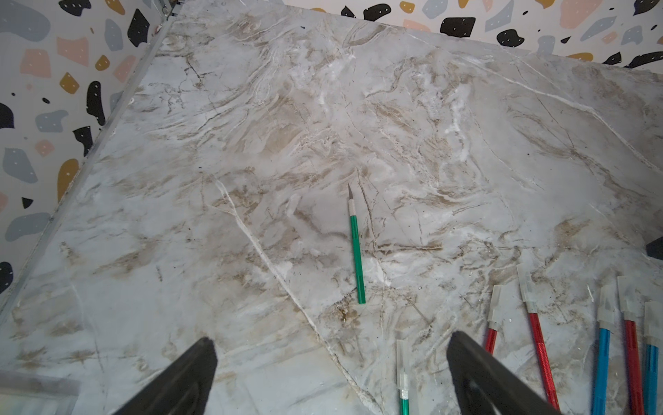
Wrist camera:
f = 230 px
The photo places the green knife at (351, 202) at a depth of 28.6 cm.
Measured sideways from the fingers, the position of the green knife at (351, 202) is 2.9 cm right.
